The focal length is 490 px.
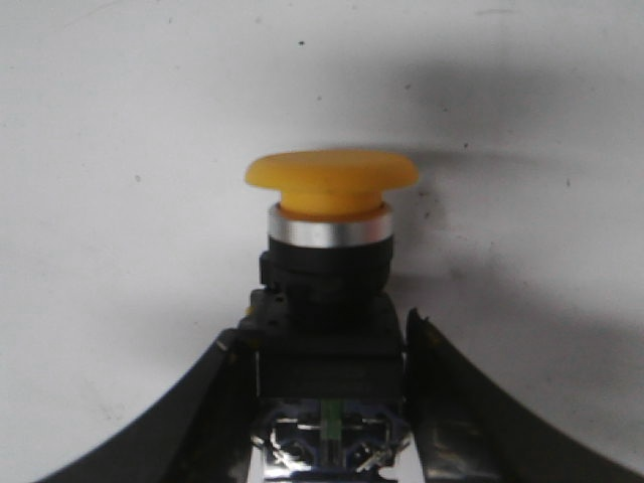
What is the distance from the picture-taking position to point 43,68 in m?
0.157

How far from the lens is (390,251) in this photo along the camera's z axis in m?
0.114

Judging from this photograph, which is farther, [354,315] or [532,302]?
[532,302]

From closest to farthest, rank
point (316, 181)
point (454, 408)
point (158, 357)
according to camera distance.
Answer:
point (454, 408) < point (316, 181) < point (158, 357)

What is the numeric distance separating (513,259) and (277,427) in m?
0.085

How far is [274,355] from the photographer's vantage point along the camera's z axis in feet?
0.358

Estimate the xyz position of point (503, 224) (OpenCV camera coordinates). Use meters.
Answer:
(0.055, -0.001, 0.148)

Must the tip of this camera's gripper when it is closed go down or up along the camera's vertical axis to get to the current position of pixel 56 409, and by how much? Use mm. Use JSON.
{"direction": "down", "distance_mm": 34}

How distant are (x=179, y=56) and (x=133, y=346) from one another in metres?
0.099

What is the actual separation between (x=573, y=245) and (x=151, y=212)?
130 mm

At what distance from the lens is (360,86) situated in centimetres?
14.5

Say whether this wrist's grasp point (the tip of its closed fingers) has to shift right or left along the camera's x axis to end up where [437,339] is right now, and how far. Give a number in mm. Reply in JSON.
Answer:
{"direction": "right", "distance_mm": 21}

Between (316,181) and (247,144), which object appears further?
(247,144)

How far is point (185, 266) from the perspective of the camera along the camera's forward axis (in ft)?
0.540

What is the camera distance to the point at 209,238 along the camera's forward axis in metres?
0.161

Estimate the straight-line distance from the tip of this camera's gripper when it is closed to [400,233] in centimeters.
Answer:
5.2

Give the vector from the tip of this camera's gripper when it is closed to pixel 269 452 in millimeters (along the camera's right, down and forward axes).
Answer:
(-15, 20, 0)

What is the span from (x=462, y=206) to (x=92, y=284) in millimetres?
125

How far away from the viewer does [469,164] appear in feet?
0.477

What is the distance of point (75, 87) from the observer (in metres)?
0.157

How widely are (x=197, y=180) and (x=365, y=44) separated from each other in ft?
0.216

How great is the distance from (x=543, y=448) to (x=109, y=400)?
0.158m

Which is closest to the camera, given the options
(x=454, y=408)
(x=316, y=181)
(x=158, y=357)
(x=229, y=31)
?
(x=454, y=408)

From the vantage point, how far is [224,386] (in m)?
0.088

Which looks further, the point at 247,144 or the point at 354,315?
the point at 247,144

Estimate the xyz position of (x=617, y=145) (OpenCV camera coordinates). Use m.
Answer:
(0.083, -0.023, 0.138)

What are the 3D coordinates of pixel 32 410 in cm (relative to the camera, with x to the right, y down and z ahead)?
(-10.7, 6.7, 18.6)
